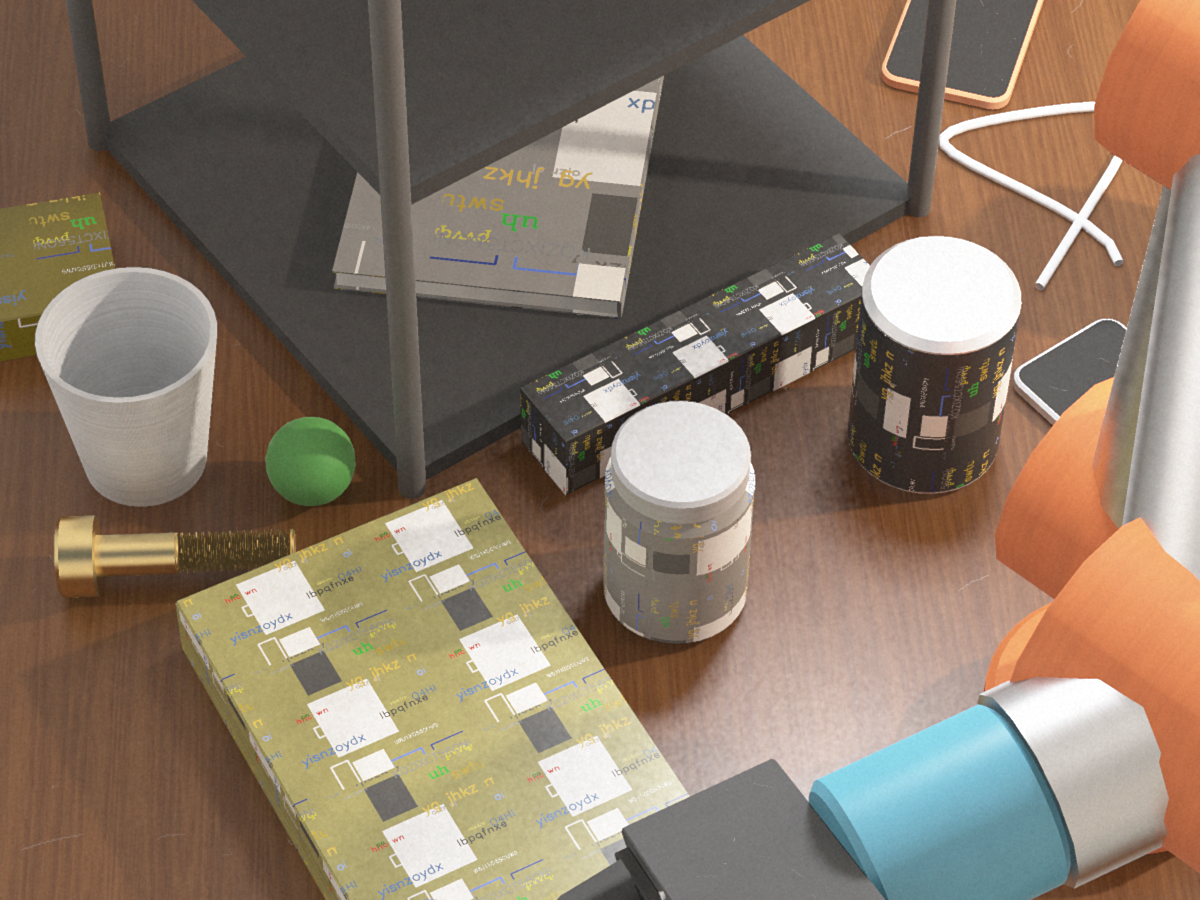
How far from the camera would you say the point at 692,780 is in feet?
4.83

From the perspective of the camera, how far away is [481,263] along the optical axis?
5.387 feet

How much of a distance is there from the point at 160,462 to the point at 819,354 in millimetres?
331

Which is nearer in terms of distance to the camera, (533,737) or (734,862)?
(734,862)

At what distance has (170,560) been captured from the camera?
1.52m

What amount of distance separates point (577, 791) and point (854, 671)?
0.16 metres

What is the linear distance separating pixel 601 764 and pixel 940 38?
414mm

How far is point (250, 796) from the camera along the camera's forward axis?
4.805 ft

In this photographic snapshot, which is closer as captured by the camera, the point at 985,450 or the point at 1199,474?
the point at 1199,474

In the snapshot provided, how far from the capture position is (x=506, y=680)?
1.46 m

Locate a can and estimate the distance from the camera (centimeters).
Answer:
(932, 363), 150.2 centimeters

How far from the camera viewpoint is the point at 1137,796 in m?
1.10

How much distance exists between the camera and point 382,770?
1.43 metres

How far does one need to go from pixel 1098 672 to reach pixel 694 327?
51.4 centimetres

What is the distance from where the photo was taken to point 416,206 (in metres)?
1.67

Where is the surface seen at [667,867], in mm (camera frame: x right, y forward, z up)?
(23, 1128, -144)

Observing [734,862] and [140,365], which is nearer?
[734,862]

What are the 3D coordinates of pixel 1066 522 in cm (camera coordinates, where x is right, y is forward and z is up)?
(19.2, 134.3, -3.0)
